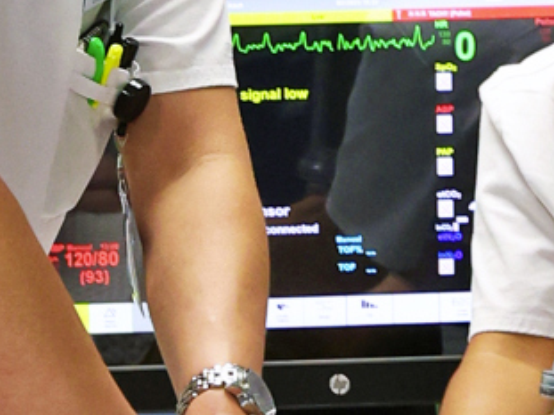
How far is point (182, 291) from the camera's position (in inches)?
54.6

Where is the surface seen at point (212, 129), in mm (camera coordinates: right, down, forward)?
(-44, -54, 1451)

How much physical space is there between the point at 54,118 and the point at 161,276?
139mm

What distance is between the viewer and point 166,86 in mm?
1454

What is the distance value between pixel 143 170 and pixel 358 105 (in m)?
1.07

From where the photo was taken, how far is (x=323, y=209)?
8.26ft

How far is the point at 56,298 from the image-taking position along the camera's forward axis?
1106mm

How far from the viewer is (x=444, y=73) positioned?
8.21 ft

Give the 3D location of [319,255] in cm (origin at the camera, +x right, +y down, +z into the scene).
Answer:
(5, 6, 252)

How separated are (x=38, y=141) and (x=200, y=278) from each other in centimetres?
14

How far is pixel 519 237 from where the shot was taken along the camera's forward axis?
6.14 ft

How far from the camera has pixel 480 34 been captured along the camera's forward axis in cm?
250

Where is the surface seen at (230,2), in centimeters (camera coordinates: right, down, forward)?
(-6, -25, 255)

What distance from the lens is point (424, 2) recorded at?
250cm

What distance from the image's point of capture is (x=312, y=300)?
2.52 m
